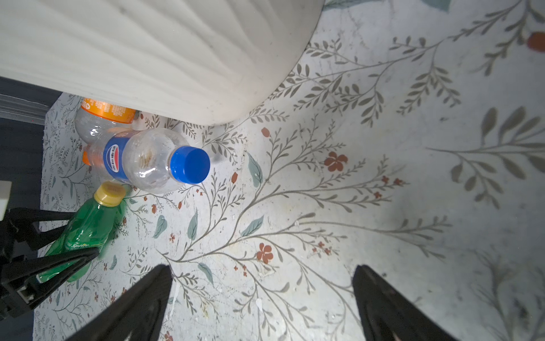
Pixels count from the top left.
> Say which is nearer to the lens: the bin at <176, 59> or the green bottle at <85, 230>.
the bin
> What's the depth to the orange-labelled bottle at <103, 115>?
9.6 inches
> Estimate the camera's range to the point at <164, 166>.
6.6 inches
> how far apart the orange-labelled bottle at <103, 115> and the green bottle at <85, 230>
5.5 inches
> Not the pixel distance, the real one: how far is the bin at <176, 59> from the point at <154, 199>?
7.8 inches
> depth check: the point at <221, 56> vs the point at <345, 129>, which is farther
the point at <345, 129>
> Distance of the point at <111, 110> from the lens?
9.7 inches
